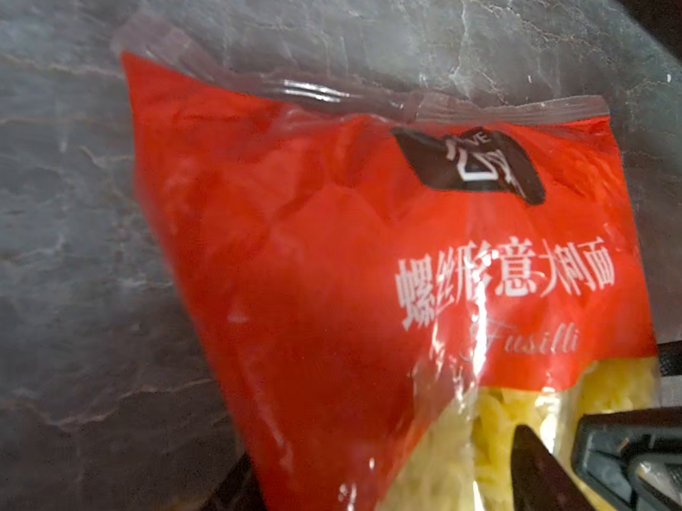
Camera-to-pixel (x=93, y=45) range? Relative to the camera, pixel (x=93, y=45) sits at a depth of 11.4 cm.
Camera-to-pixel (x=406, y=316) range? Relative to the camera, pixel (x=406, y=316) sits at a depth of 8.3 cm.
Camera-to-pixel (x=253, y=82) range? Relative to the camera, pixel (x=253, y=82) sits at a depth of 13.1 cm.
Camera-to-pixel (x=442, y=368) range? Relative to the camera, pixel (x=442, y=368) sits at a depth of 8.8 cm.
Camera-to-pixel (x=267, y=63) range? Relative to the camera, pixel (x=267, y=63) sits at a depth of 13.4 cm.
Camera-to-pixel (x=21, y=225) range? Relative to the camera, pixel (x=21, y=225) sits at a depth of 10.7 cm.
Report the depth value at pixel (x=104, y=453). In this image, the depth of pixel (x=104, y=453) is roughly 11.2 cm.
